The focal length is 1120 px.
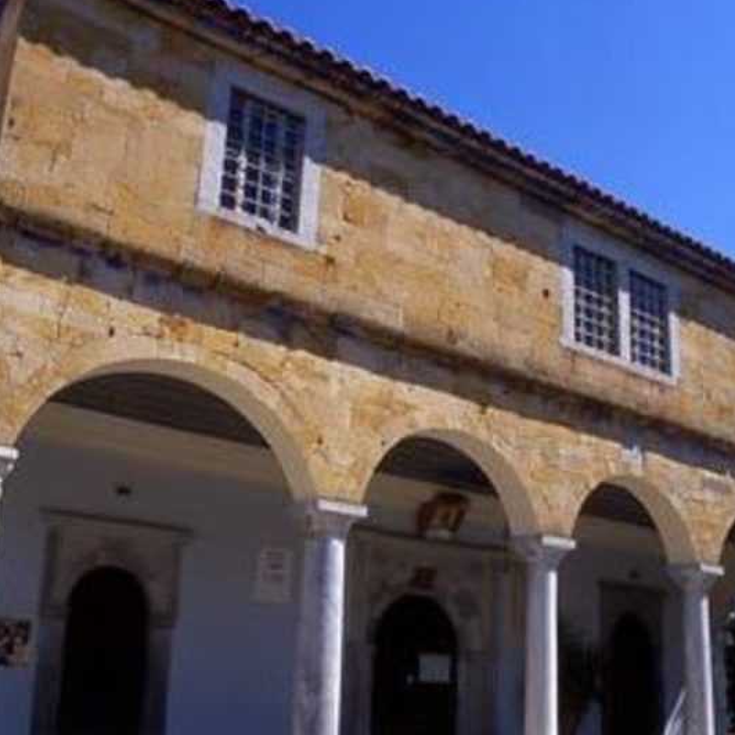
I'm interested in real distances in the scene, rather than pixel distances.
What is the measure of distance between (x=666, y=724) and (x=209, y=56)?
1129 cm

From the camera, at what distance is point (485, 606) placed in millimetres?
13395

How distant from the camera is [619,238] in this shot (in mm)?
12033

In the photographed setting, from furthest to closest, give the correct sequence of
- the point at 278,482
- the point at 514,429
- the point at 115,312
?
the point at 278,482 > the point at 514,429 > the point at 115,312

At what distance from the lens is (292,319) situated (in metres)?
8.82

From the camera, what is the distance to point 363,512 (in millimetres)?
8844

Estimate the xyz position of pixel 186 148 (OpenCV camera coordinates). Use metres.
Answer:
(-1.38, -1.67, 8.68)

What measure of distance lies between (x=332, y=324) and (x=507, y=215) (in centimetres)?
276

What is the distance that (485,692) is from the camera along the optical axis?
13.2 meters

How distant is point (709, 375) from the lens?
12.7 meters

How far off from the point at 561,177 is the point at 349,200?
273 centimetres

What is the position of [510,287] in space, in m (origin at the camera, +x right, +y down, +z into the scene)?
(1.37, -0.77, 10.70)

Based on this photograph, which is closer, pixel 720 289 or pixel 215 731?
pixel 215 731

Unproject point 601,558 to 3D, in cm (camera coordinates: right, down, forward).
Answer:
(325, 265, 1532)

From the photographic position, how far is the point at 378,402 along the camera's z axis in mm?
9250

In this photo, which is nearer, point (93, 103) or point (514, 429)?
point (93, 103)

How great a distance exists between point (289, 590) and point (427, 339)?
3617 millimetres

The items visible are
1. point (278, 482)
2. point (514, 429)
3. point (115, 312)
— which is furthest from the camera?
point (278, 482)

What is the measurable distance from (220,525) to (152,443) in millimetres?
1110

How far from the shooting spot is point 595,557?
15.2m

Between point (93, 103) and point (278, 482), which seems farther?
point (278, 482)

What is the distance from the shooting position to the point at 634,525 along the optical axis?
50.9 feet

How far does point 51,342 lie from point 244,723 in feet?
17.2
